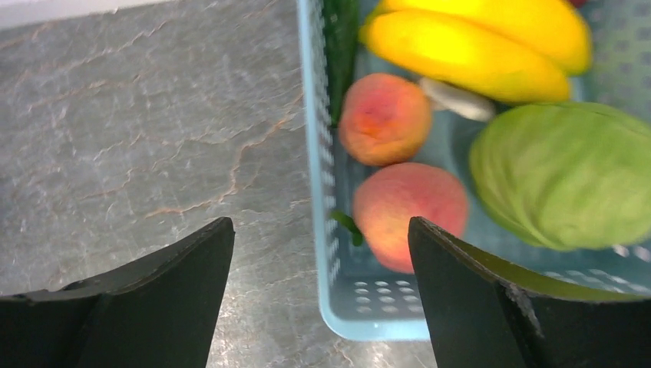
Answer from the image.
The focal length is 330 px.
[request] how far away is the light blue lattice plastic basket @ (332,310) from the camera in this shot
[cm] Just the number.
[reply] 17.7
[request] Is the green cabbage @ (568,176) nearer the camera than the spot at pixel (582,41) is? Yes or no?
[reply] yes
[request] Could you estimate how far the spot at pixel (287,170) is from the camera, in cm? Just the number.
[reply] 26.8
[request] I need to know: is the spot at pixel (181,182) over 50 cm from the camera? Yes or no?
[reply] no
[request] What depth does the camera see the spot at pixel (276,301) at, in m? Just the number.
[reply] 0.264
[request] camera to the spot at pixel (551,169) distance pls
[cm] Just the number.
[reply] 16.6
